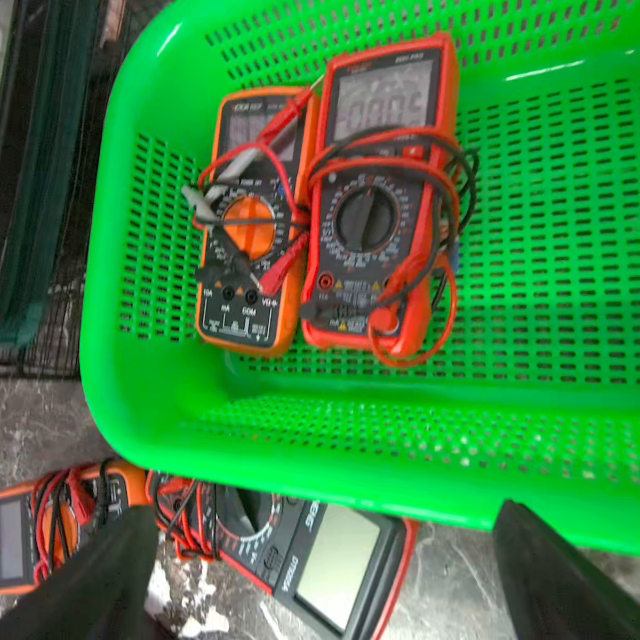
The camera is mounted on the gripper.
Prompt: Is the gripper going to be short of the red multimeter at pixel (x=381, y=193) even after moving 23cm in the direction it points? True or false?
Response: False.

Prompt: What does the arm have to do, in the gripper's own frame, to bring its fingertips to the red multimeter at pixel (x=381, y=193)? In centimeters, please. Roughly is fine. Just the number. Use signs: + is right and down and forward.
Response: 3, -6, 15

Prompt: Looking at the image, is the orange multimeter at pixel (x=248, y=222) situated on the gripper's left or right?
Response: left

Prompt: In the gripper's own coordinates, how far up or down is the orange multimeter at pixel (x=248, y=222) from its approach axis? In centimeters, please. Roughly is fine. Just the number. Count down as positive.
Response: -4

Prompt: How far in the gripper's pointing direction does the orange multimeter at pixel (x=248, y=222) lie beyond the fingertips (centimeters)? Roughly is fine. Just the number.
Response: 18

